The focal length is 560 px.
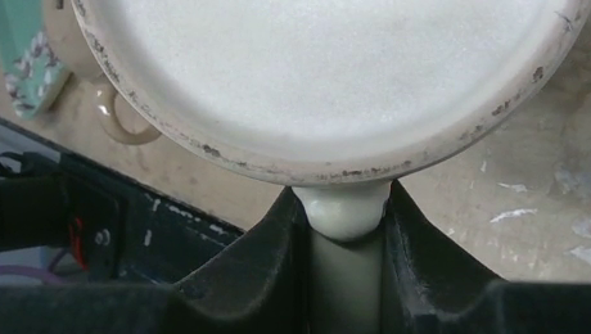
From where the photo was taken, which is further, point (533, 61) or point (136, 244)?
point (136, 244)

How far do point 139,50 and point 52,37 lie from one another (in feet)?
0.979

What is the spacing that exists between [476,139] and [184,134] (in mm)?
49

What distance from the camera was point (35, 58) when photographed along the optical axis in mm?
593

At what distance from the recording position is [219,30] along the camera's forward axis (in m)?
0.097

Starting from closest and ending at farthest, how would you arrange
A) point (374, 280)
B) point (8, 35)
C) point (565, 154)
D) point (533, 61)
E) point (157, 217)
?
1. point (533, 61)
2. point (374, 280)
3. point (565, 154)
4. point (157, 217)
5. point (8, 35)

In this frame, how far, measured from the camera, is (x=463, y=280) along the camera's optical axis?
78mm

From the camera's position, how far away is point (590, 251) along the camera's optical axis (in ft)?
0.733

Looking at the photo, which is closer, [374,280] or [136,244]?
[374,280]

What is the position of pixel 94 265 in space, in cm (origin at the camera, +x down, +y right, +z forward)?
(8.4, -17.1, 50.4)

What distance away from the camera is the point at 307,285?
9.5cm

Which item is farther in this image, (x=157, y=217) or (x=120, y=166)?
(x=120, y=166)

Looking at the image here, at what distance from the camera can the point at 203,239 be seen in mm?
407

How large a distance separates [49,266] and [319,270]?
1.693 ft

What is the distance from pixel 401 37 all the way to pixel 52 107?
55.4 centimetres

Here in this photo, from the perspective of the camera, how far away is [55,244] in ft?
1.723

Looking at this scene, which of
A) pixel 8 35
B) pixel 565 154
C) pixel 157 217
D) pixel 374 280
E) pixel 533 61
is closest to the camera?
pixel 533 61

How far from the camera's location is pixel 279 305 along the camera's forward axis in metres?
0.068

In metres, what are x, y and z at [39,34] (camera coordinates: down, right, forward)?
(-0.135, -0.258, 0.584)

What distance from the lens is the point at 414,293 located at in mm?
72

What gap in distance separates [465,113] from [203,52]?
46 mm

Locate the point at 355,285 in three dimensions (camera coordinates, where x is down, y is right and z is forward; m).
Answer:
(0.023, 0.012, 0.108)
